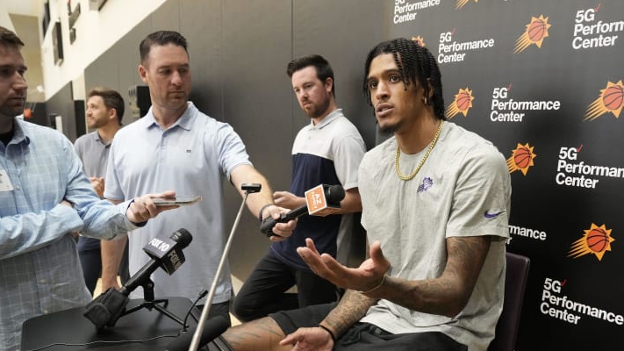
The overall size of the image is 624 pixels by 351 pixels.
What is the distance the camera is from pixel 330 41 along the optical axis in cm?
235

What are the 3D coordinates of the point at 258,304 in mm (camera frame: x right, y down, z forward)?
(-299, 718, 2244)

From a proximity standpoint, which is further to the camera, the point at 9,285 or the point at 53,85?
the point at 53,85

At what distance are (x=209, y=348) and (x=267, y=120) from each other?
2.39 metres

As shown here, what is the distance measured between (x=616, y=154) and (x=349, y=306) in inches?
35.9

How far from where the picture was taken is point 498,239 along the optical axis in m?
1.16

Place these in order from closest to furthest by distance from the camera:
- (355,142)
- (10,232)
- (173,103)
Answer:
1. (10,232)
2. (173,103)
3. (355,142)

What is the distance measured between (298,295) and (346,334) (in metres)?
0.92

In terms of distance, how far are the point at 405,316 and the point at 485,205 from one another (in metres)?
0.40

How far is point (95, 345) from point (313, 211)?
0.52 meters

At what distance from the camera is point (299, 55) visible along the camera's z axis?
263 centimetres

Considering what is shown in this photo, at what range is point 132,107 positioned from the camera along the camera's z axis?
4.73 meters

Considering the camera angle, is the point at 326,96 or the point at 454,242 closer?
the point at 454,242

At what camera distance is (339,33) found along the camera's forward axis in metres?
2.29

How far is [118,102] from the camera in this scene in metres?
3.50

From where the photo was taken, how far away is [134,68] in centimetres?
553

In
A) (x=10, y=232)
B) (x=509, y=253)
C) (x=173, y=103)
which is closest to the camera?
(x=10, y=232)

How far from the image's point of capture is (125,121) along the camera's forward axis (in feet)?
19.0

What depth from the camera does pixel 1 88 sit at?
47.8 inches

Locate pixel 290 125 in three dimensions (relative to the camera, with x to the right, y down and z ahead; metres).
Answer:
(-0.15, -0.35, 2.80)

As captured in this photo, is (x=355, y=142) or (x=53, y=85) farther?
(x=53, y=85)

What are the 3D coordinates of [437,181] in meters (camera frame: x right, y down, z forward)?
(0.38, 0.02, 1.23)

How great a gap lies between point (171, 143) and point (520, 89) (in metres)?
1.33
